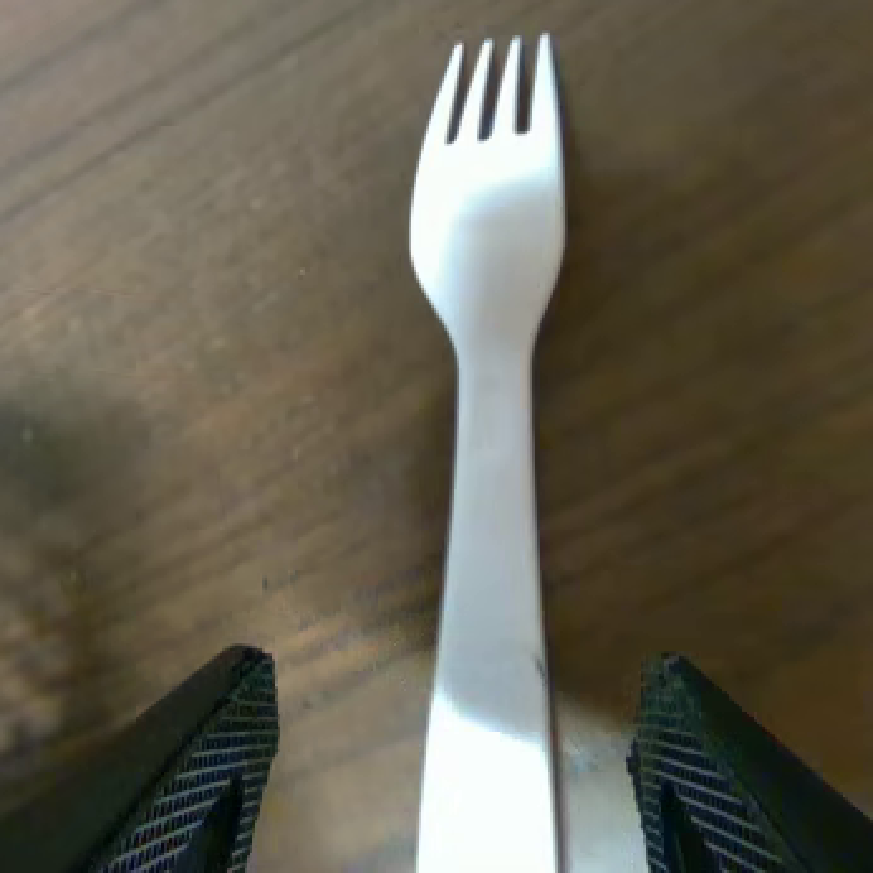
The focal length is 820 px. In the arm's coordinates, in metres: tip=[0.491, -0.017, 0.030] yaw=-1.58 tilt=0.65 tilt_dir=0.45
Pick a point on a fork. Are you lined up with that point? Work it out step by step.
Fork: at (490, 187)
Where the gripper would land if lowered vertically: (523, 671)
Offset right in the picture ≈ -0.004 m
Offset up in the picture ≈ 0.078 m
Picture right, in the arm's axes = (cos(yaw), sin(yaw)) = (cos(-1.58), sin(-1.58)) = (-0.009, -1.000)
Picture up, in the arm's axes = (-sin(yaw), cos(yaw)) = (1.000, -0.009)
Move = offset right × picture right + offset up × picture up = -0.004 × (-0.009, -1.000) + 0.078 × (1.000, -0.009) = (0.078, 0.003) m
New position = tip + move = (0.491, -0.017) + (0.078, 0.003) = (0.569, -0.014) m
Length of the move = √(0.078² + 0.003²) = 0.078 m
Lined up (within 0.02 m)? 0.078 ≥ 0.02, so no
